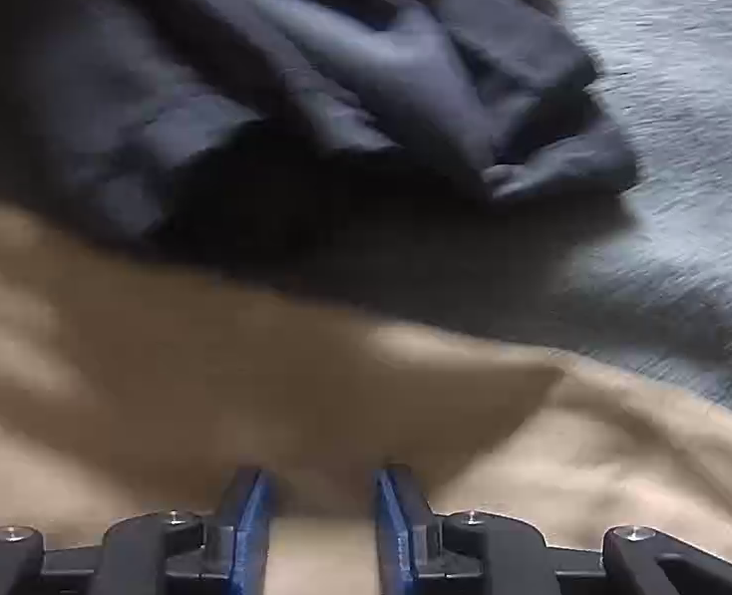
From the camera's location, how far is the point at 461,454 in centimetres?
17.3

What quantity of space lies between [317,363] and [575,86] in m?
0.122

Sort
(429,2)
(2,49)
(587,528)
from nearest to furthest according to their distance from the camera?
(587,528) → (2,49) → (429,2)

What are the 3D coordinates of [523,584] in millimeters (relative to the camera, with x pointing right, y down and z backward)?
(19, 33, -81)

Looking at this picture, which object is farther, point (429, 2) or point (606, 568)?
point (429, 2)

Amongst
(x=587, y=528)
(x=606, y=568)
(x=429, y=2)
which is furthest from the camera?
(x=429, y=2)

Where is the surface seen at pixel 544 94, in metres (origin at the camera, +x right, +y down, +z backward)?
(0.054, -0.062, -0.216)

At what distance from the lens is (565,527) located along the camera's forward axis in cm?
16.2

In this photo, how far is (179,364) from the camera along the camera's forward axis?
0.600ft

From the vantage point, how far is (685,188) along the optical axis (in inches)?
8.25

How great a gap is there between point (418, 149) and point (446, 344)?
0.052m

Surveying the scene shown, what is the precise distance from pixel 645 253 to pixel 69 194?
0.507 feet

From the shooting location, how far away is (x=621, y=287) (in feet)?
0.633

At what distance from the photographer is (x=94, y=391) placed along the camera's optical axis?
180 millimetres

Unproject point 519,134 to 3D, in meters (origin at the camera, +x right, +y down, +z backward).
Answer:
(0.045, -0.048, -0.210)

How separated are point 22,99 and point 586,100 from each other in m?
0.170

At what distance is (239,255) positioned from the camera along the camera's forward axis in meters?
0.194

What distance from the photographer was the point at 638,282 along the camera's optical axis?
0.635ft

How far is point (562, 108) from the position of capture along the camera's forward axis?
0.220 m

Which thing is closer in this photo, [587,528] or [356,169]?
[587,528]

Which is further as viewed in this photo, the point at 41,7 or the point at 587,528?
the point at 41,7

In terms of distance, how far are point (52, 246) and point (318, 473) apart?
9.9 centimetres

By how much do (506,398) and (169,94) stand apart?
4.53 inches
